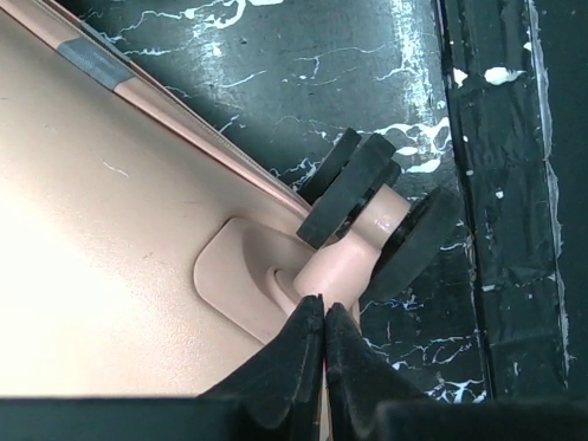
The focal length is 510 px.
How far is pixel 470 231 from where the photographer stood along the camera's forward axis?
0.404m

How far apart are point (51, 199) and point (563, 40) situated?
0.368 meters

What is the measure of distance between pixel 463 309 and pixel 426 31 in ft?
0.718

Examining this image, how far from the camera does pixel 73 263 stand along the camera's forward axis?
18.5 centimetres

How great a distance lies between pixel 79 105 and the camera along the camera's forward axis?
0.215 m

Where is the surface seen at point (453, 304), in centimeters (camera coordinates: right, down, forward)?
(13.1, 6.9, 40.8)

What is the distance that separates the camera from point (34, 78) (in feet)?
0.703

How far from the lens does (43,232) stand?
0.186m

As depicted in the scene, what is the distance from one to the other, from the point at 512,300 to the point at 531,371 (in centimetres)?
6.7

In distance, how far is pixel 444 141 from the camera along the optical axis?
390mm

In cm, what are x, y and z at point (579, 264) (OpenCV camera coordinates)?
(23.2, 3.5, 39.8)

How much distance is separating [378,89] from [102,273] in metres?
0.270

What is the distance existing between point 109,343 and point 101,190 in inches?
2.19

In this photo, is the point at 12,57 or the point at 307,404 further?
the point at 12,57

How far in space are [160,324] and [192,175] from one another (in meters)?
0.065

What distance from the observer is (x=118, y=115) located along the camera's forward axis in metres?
0.224

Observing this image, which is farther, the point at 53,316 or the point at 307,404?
the point at 53,316

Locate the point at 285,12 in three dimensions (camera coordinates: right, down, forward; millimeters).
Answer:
(-5, -152, 384)

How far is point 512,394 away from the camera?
0.420 meters

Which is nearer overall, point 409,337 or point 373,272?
point 373,272

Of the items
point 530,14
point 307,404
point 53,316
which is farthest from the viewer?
point 530,14

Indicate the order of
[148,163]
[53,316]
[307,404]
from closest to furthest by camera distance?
[307,404] → [53,316] → [148,163]

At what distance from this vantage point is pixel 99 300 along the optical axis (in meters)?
0.183
